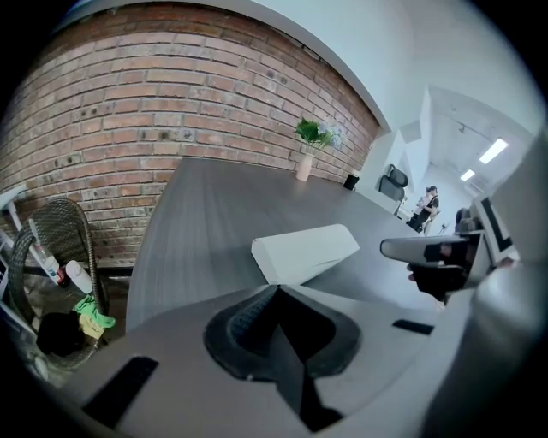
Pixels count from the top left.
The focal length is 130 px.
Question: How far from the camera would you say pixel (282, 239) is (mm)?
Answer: Maybe 138 millimetres.

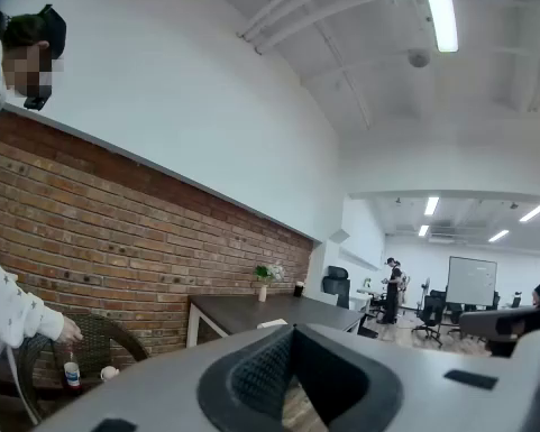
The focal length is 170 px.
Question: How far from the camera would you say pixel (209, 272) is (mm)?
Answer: Maybe 1104 millimetres.

